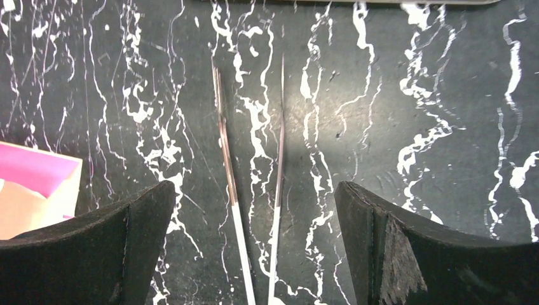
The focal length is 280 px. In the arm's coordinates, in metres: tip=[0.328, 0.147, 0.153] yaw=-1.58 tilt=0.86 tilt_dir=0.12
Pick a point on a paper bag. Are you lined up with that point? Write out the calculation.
Paper bag: at (40, 173)
Where the gripper would land, going straight down: (278, 167)
Gap right in the image ≈ -0.264 m
Gap up in the image ≈ -0.006 m
Image right, in the arm's axes = (cos(yaw), sin(yaw)) = (cos(-1.58), sin(-1.58)) = (-0.009, -1.000)
Image up, in the arm's axes = (-sin(yaw), cos(yaw)) = (1.000, -0.009)
Move = gap right · image right + gap up · image up = -0.264 · (-0.009, -1.000) + (-0.006) · (1.000, -0.009) = (-0.004, 0.264) m
New position = tip + move = (0.328, 0.147) + (-0.004, 0.264) = (0.324, 0.411) m
Distance to move = √((-0.004)² + 0.264²) = 0.264 m
Lined up (within 0.02 m)? 0.264 ≥ 0.02, so no
